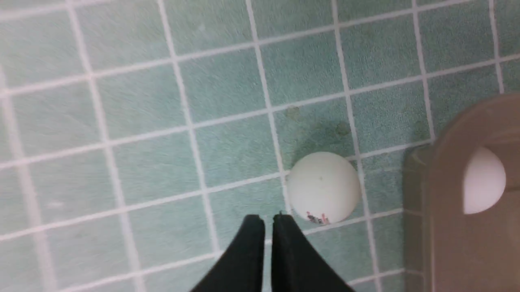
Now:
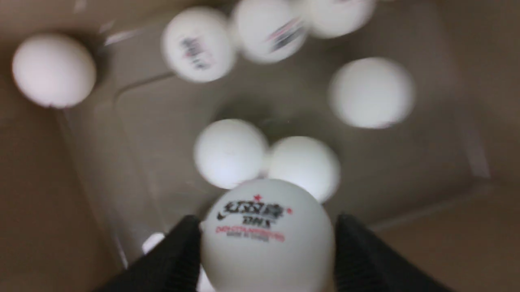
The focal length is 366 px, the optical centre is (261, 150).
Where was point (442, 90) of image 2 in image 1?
out of view
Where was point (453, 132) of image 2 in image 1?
out of view
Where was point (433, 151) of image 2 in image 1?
out of view
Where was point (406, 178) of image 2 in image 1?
out of view
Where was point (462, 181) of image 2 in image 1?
out of view
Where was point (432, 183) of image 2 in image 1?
out of view
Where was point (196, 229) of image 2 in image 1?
on the gripper
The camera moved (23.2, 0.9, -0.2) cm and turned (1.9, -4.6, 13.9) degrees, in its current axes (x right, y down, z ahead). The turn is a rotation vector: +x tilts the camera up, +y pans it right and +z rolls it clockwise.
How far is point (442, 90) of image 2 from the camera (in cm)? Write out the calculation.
Match in image 1: out of view, so can't triangulate
Estimated depth ≈ 23.5 cm
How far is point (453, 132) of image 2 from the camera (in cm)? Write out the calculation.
Match in image 1: out of view, so can't triangulate
Estimated depth ≈ 23.5 cm
